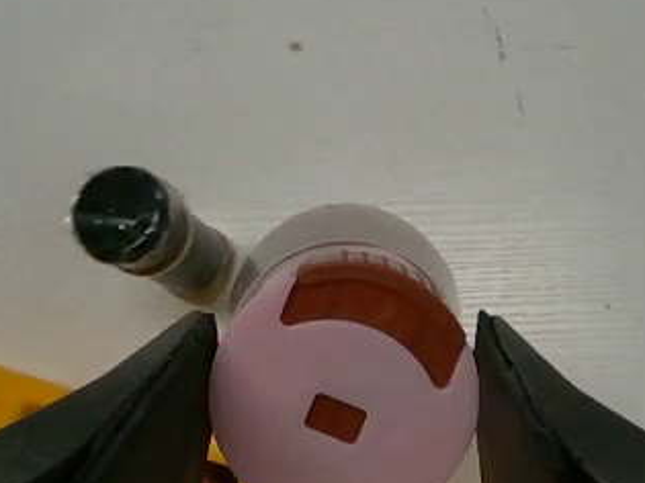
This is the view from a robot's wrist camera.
Taking depth into account, the surface at (197,463) and the surface at (277,283) are 3.2 centimeters apart.
Taking depth into account, the surface at (324,185) and the surface at (46,457) are 34.7 centimeters apart.
Taking depth into account, the surface at (37,422) and the surface at (197,445) are 3.6 centimeters apart.
